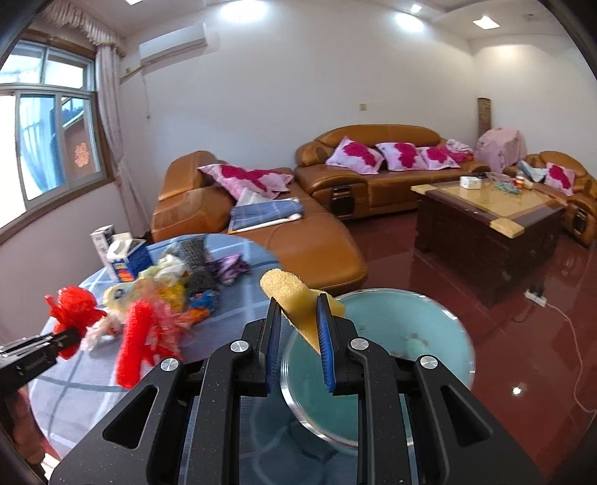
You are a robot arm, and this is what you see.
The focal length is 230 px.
[request] Which of the two, the point at (476, 220) or the point at (441, 100), is further from the camera?
[reply] the point at (441, 100)
[request] Which of the two, the point at (152, 173) or the point at (473, 296), is further from the camera?
[reply] the point at (152, 173)
[request] I'm checking: the point at (274, 95) further than 17 ft from the camera? Answer yes or no.
[reply] no
[request] Need depth of the point at (129, 221) from the camera.
[reply] 6.9 ft
[request] Give me the depth of the point at (380, 77).
[reply] 7.5 ft
[request] Estimate the real-world distance between the point at (152, 173) and the point at (473, 296).
[reply] 10.3 ft
[request] Quick check: how far is the point at (476, 220) from the point at (380, 77)?
[reply] 8.3 ft
[request] How far is the point at (129, 221) from the point at (441, 100)?
[reply] 15.2 ft
